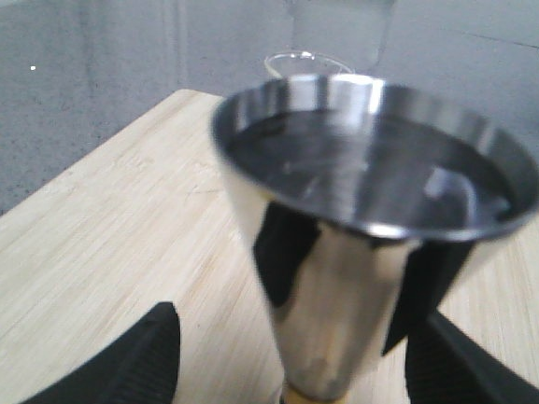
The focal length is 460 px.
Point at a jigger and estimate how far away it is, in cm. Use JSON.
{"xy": [373, 188], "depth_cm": 7.7}
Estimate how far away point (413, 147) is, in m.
0.079
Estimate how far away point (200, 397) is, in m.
0.153
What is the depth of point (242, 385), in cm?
15.8
